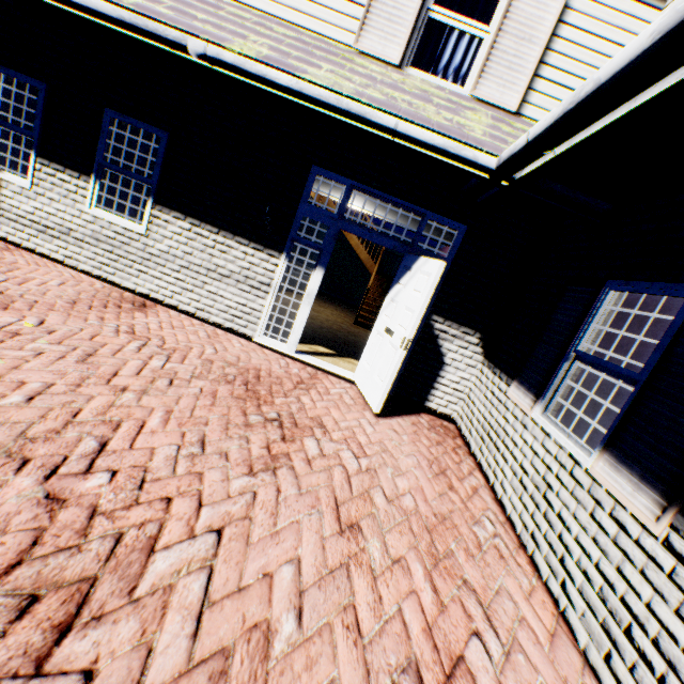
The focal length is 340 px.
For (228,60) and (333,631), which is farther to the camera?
(228,60)

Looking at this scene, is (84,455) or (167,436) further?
(167,436)

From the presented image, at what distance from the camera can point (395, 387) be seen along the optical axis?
19.1 ft

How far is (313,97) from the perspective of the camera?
12.2 ft

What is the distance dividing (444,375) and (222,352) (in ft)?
11.6

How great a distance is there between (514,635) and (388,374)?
2897 mm

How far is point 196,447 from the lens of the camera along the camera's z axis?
2.81 metres

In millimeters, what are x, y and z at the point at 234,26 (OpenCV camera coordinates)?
(-1341, -3943, 4270)

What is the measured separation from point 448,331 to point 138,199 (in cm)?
567

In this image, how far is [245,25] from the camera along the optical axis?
14.4 feet

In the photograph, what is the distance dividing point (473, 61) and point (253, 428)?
6.05 metres

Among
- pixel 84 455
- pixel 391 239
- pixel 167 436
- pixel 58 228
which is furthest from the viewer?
pixel 58 228

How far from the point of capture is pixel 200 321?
19.7 ft

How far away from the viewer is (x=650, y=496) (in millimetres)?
2234

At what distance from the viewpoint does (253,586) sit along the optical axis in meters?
1.91

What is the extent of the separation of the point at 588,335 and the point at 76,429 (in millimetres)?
4588

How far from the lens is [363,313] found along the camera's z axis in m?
11.2

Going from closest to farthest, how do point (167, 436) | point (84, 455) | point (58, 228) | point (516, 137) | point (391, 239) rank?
point (84, 455)
point (167, 436)
point (516, 137)
point (391, 239)
point (58, 228)

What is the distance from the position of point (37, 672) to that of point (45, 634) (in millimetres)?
137

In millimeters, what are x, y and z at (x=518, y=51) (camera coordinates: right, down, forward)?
(2358, -3868, 4559)

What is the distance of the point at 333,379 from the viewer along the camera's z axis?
5.75 m

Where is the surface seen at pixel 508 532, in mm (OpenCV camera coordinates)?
(1668, 1914, 3432)
